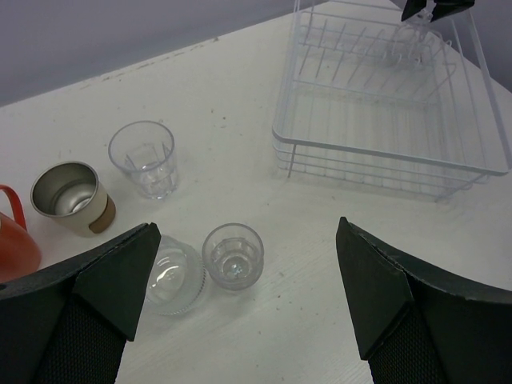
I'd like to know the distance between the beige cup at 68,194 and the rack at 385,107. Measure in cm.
54.2 cm

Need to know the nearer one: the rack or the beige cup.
the beige cup

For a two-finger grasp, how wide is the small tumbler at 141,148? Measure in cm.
10.7 cm

